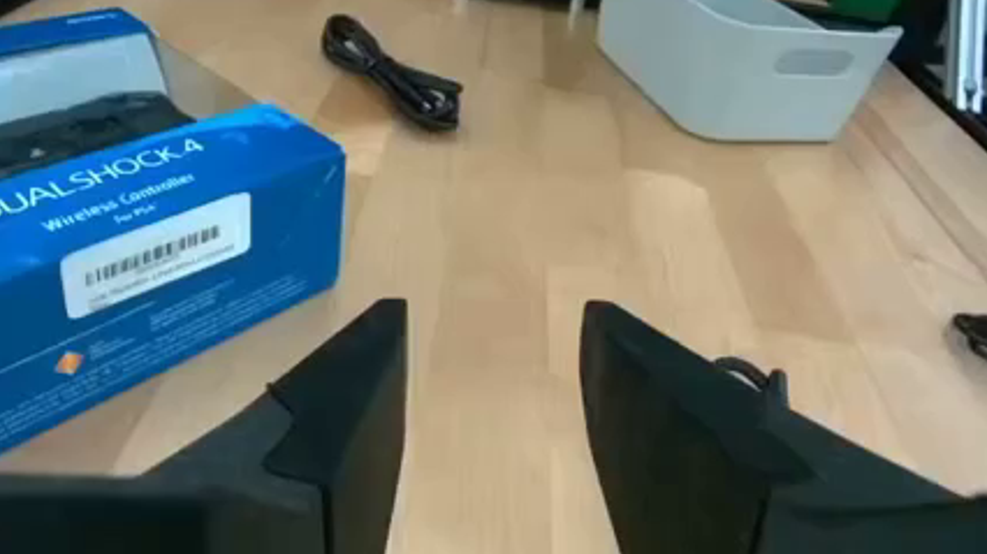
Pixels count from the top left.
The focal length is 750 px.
> The white bin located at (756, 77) is on the left or the right of the end effector?
Pretty sure it's right.
> Left/right offset of the box located at (5, 293) with respect to the end effector, in centimeters? Round it.
About 13 cm to the left, I think.
> how far forward must the claw go to be level with the box located at (5, 293)
Answer in centimeters. Round it.
Approximately 9 cm.
